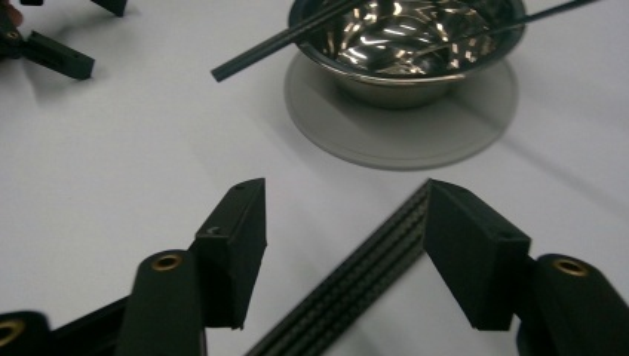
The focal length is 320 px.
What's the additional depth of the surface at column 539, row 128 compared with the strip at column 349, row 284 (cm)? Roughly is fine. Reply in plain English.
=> The distance from the camera to the surface at column 539, row 128 exceeds that to the strip at column 349, row 284 by 5 cm.
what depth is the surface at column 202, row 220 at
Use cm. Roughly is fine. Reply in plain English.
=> The camera is separated from the surface at column 202, row 220 by 18 cm.
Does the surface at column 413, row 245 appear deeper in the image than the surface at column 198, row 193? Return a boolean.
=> False
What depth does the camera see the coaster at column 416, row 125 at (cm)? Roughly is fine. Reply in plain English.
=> In camera coordinates, the coaster at column 416, row 125 has a depth of 20 cm.
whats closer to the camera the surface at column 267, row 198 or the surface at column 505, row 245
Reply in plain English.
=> Looking at the surface at column 267, row 198 and the surface at column 505, row 245, the camera sits closer to the surface at column 505, row 245.
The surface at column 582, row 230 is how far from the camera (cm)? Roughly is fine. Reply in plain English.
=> Relative to the camera, the surface at column 582, row 230 sits at a depth of 16 cm.
